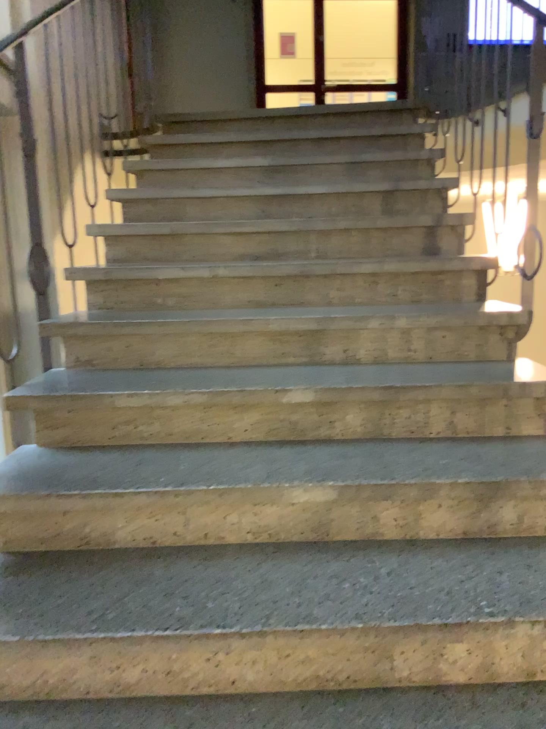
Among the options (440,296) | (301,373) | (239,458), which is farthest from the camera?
(440,296)

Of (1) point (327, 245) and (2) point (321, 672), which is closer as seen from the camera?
(2) point (321, 672)

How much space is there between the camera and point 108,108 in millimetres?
2814

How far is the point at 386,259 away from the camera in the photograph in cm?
243

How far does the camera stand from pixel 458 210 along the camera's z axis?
260 cm

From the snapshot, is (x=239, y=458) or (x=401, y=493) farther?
(x=239, y=458)

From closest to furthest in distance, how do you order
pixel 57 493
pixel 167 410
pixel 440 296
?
pixel 57 493 → pixel 167 410 → pixel 440 296

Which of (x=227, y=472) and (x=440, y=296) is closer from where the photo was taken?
(x=227, y=472)

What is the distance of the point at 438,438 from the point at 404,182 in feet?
4.94

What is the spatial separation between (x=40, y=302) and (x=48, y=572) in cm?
171

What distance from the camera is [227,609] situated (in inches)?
48.1

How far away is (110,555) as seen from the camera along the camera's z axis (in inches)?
57.4

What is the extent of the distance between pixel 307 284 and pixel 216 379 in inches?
26.3

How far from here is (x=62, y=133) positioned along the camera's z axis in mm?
2990

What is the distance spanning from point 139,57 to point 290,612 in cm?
362

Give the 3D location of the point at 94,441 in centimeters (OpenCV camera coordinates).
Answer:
(-52, 25, 174)

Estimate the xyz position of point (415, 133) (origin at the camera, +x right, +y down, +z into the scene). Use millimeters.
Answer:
(782, -1213, 3281)

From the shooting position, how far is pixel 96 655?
1.22 m

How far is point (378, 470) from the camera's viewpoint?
151 cm

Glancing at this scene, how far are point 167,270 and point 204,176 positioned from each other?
2.70 feet

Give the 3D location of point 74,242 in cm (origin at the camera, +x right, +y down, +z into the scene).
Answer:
(-99, -57, 302)

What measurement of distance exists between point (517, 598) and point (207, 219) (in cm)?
192

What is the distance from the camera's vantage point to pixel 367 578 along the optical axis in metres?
1.33
